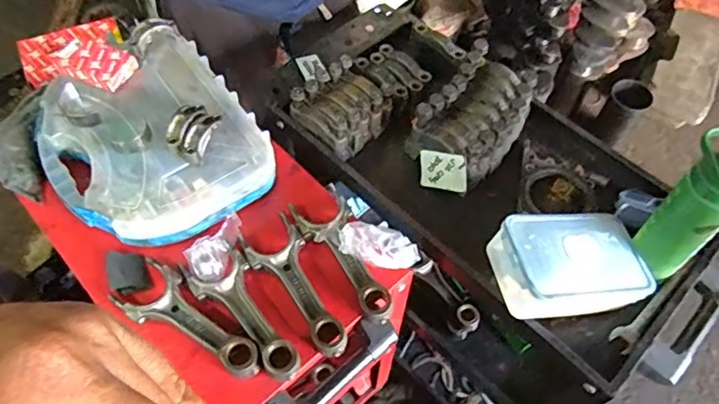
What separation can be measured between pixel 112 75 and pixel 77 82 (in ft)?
0.169

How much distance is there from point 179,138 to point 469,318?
0.599 m

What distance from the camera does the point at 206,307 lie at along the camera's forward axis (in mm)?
716

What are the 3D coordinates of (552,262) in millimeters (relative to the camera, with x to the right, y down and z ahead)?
(242, 76, 697)

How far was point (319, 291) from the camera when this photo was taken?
2.399 ft

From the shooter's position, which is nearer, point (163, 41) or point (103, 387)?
point (103, 387)

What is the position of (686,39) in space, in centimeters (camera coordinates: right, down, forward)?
(105.0, -52.1, 178.6)

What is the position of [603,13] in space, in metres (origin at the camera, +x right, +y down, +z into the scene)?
(0.637, -0.492, 1.451)

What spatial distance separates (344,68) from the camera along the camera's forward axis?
0.905 meters

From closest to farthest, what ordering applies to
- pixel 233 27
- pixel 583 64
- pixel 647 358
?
pixel 647 358 < pixel 233 27 < pixel 583 64

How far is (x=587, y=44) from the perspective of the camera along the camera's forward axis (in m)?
1.522

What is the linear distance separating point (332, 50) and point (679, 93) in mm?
1271

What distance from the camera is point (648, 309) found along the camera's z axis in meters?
0.766

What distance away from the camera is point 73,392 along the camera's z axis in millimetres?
129

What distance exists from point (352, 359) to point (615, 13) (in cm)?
121.0

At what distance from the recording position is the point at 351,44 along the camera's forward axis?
98.2 centimetres

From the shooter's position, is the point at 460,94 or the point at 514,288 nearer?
the point at 514,288

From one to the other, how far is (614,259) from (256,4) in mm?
683

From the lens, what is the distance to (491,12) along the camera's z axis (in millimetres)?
1728

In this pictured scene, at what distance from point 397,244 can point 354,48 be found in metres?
0.422

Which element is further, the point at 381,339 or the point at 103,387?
the point at 381,339

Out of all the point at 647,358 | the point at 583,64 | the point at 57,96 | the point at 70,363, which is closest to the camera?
the point at 70,363

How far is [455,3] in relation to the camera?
162.6 cm
